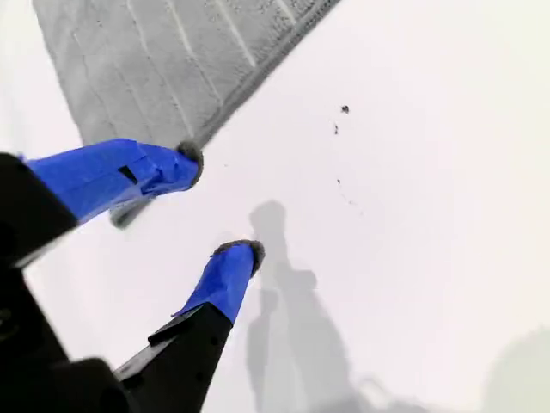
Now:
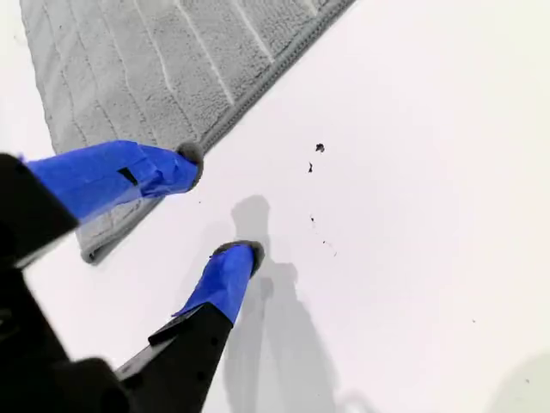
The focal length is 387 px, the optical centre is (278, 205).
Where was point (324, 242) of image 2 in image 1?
[350, 202]
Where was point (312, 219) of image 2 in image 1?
[338, 181]
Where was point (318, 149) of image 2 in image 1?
[343, 111]
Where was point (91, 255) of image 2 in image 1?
[119, 219]
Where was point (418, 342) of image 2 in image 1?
[439, 289]
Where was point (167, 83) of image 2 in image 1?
[186, 45]
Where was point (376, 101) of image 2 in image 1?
[401, 63]
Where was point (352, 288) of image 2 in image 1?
[377, 242]
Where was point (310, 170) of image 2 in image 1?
[335, 132]
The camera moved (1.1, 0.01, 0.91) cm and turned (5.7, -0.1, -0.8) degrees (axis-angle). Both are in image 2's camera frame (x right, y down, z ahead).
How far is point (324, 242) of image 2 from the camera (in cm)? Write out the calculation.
Same point in image 1: (350, 202)
Lens distortion: small
Corrected for the turn = (350, 202) rotated by (-5.7, 0.1, 0.8) degrees = (351, 242)
Disparity in x = 351 − 324 = 27 px
Pixels from centre = 351 − 278 = 73 px
Depth = (focal length × move right − pixels from centre × move ahead) ÷ disparity = (387 × 1.1 − 73 × 0.91) ÷ 27 = (425.7 − 66.43) ÷ 27 = 359.27 ÷ 27 = 13.3 cm
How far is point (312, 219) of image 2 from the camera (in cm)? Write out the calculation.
Same point in image 1: (338, 181)
Lens distortion: small
Corrected for the turn = (338, 181) rotated by (-5.7, 0.1, 0.8) degrees = (339, 220)
Disparity in x = 339 − 312 = 27 px
Pixels from centre = 339 − 278 = 61 px
Depth = (focal length × move right − pixels from centre × move ahead) ÷ disparity = (387 × 1.1 − 61 × 0.91) ÷ 27 = (425.7 − 55.51) ÷ 27 = 370.19 ÷ 27 = 13.7 cm
